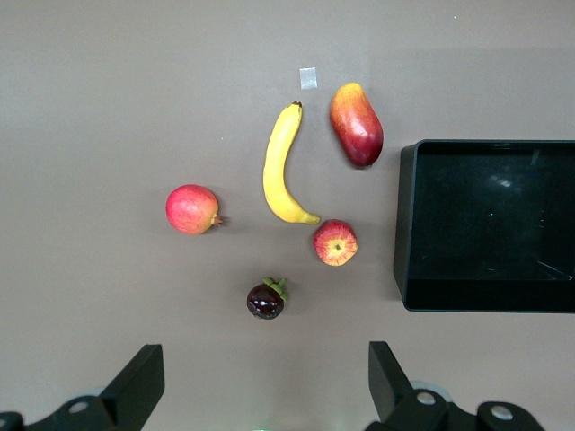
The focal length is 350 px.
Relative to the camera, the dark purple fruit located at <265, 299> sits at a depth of 55.6 cm.
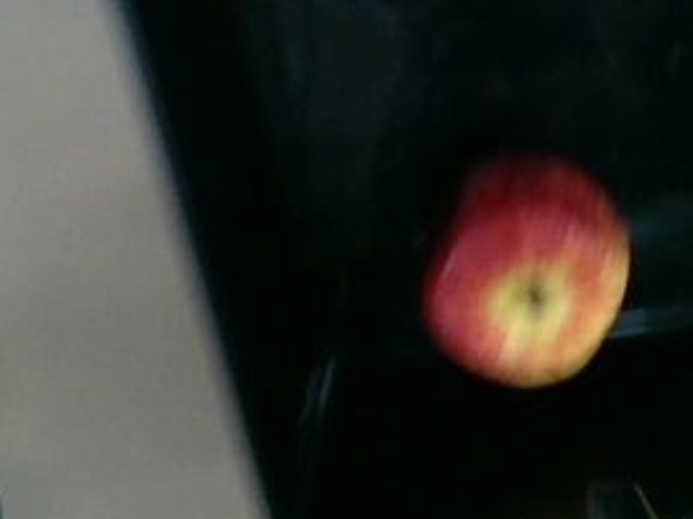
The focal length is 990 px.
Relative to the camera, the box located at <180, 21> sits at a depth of 28.1 cm.
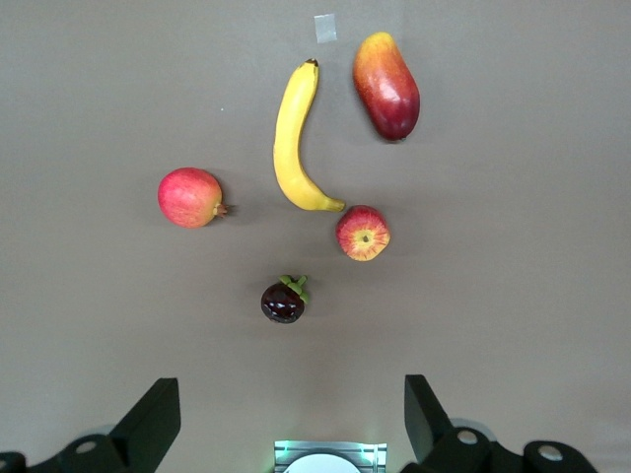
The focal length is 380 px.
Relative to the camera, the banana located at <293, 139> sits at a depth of 46.9 cm.
